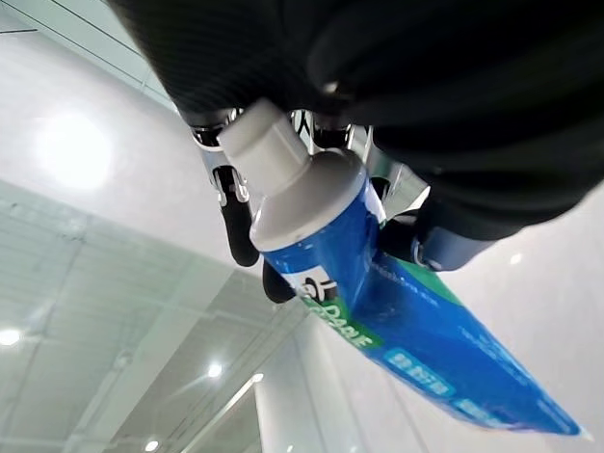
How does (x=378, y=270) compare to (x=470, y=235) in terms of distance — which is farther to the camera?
(x=378, y=270)

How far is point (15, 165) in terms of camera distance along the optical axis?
3.575ft

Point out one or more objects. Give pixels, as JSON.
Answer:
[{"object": "white cap", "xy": [269, 153]}]

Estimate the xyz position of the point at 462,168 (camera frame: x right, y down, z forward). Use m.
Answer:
(0.035, -0.013, 0.066)

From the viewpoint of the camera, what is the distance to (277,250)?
0.097 metres

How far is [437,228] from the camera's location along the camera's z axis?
0.095m

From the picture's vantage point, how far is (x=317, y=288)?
0.351 ft

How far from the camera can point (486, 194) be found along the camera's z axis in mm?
67

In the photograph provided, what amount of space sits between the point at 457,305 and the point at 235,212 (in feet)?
0.376

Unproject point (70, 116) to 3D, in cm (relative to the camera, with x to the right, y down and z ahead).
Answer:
(-80.8, -38.4, 110.1)

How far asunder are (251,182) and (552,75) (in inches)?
2.97

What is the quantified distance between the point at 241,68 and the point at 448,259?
85 mm

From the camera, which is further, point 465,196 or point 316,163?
point 316,163

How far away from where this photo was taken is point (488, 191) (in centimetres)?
6.7

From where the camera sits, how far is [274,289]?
0.449 feet

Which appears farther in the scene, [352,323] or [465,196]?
[352,323]

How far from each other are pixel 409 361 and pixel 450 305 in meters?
0.033

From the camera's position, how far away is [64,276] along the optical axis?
4.152ft
